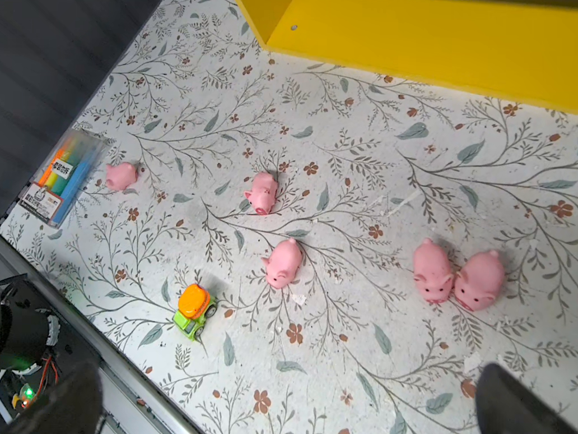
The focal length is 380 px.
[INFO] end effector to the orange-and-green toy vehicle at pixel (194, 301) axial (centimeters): 22.6
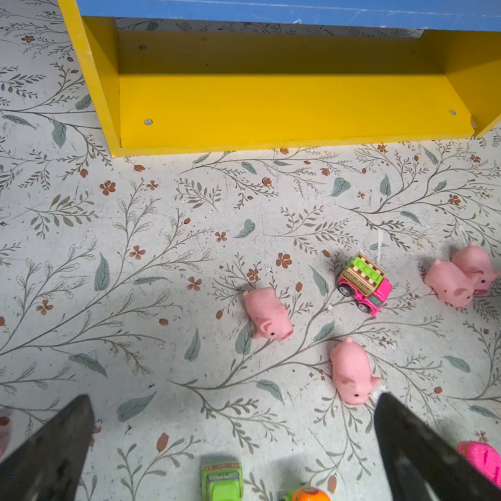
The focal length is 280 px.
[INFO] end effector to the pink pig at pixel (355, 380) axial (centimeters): 9.6
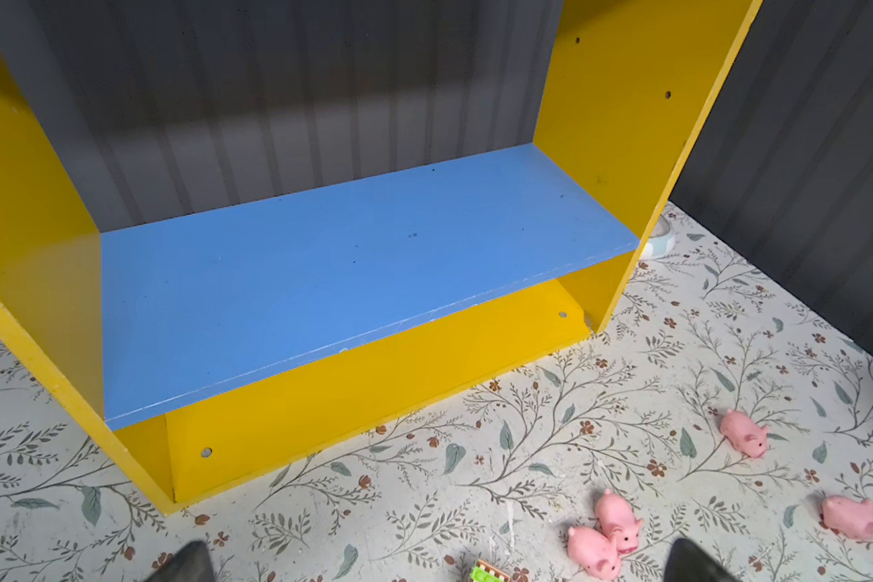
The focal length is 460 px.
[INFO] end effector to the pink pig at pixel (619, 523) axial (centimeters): 21.5
